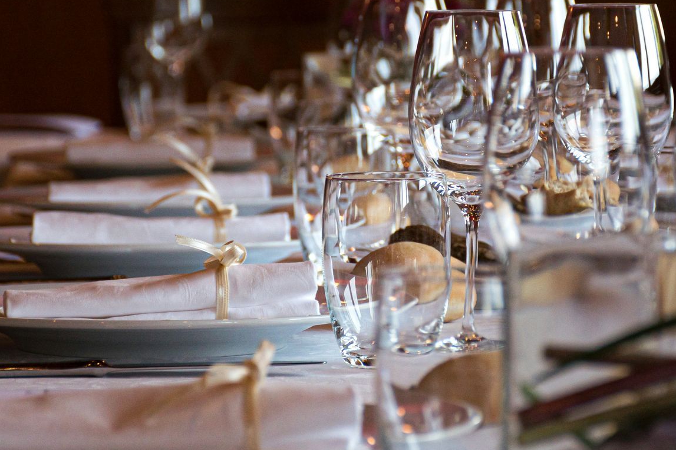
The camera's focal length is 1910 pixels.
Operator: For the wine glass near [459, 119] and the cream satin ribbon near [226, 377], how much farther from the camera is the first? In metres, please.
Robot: About 0.263 meters.
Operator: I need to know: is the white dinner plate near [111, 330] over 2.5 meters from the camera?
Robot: no
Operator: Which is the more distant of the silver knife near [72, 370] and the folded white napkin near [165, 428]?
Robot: That would be the silver knife.
